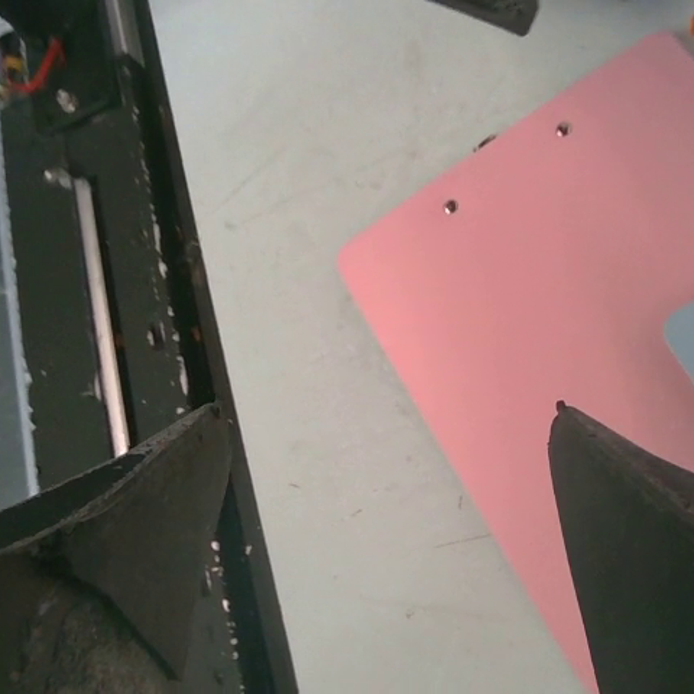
**Question:** Distance of the pink folder at pixel (629, 198) from the gripper fingertips (inches)? Just the number.
**Answer:** 9.1

